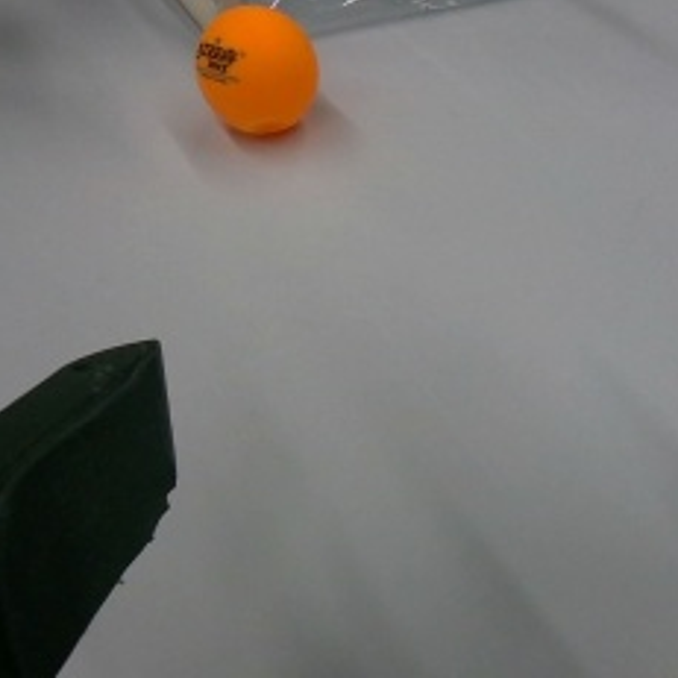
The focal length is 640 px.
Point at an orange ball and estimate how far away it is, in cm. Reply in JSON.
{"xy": [253, 48], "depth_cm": 19.5}
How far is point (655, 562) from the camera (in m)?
0.140
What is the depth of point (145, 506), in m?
0.076
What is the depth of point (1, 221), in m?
0.189
